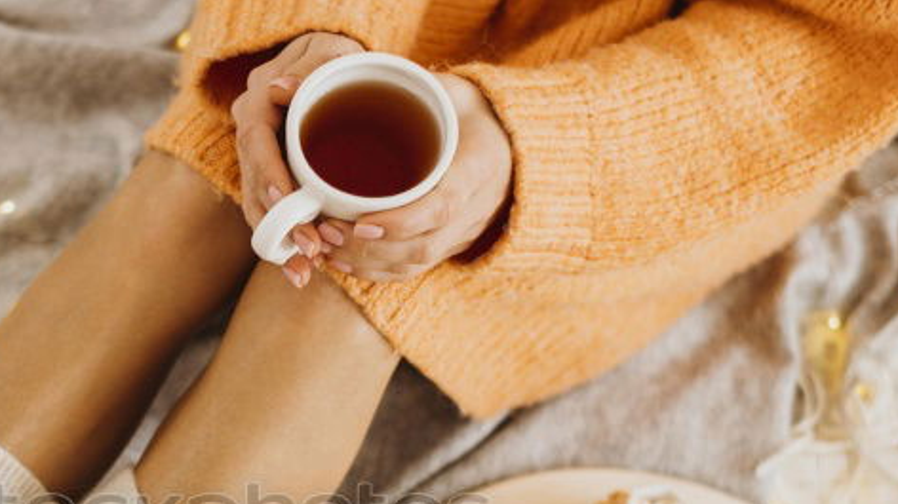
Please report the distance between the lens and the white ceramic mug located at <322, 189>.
roughly 830 mm

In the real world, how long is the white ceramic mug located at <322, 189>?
roughly 109 mm

